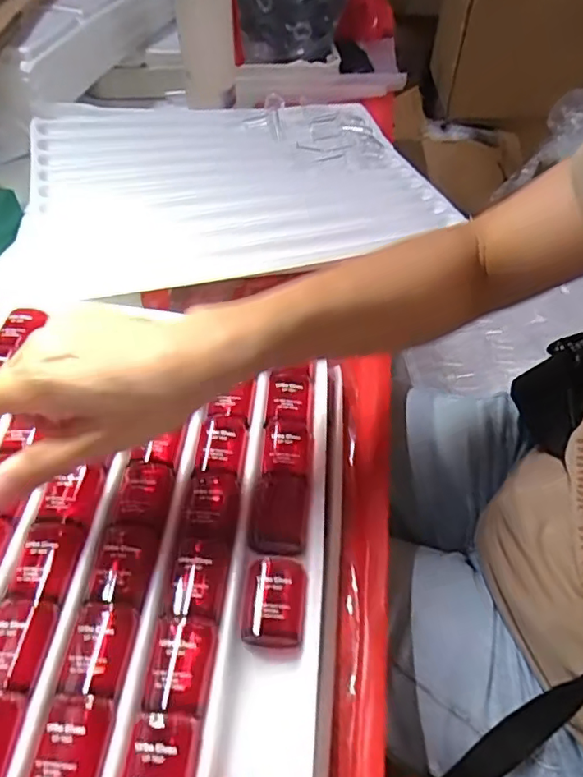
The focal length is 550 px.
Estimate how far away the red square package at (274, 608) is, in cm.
29.1
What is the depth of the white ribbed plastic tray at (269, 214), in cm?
55.8
